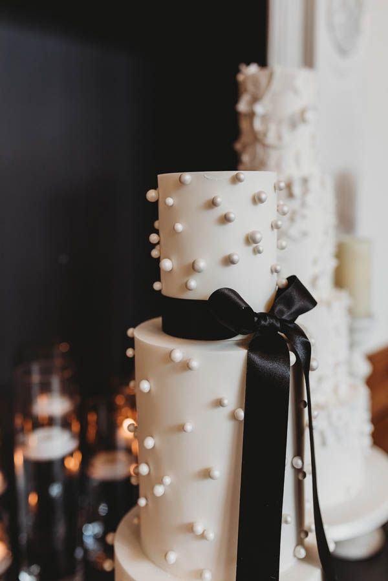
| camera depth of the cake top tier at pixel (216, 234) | 83.8 centimeters |
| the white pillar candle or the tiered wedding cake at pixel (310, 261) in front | the tiered wedding cake |
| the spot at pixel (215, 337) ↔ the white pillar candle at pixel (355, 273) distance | 49.4 centimeters |
